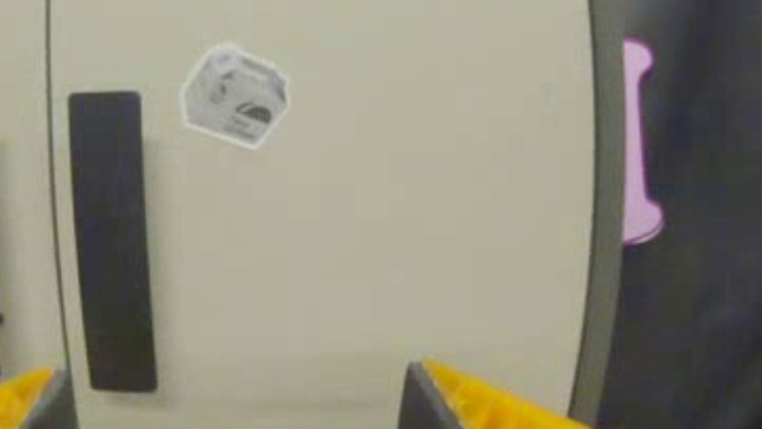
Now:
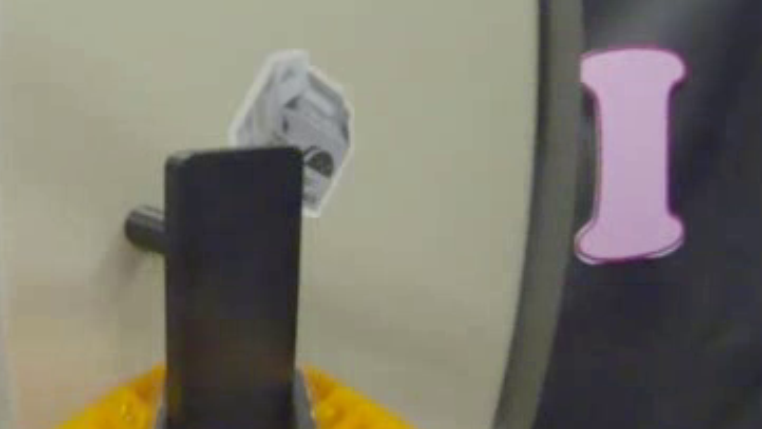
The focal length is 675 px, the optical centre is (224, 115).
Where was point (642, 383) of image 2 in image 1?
[634, 369]
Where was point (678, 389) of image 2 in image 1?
[669, 372]
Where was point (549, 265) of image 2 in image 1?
[611, 246]
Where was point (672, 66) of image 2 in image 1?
[642, 56]
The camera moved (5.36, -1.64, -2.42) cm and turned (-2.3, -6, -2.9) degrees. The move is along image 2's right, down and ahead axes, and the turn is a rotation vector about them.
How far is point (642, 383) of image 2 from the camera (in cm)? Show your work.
In image 1: (634, 369)
Lens distortion: too large to triangulate
Depth by eye ≈ 75.7 cm
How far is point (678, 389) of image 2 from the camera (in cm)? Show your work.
In image 1: (669, 372)
Lens distortion: too large to triangulate
Depth by eye ≈ 74.6 cm
